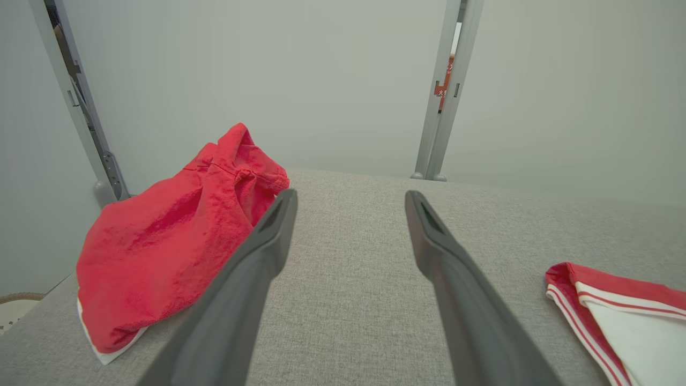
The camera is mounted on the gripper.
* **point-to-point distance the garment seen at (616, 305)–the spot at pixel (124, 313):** 0.403 m
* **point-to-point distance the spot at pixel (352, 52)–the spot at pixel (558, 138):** 0.609 m
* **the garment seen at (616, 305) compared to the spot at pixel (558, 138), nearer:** the garment seen at (616, 305)
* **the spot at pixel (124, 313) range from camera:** 0.188 m
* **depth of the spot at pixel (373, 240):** 0.303 m
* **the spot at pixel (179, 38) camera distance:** 0.655 m
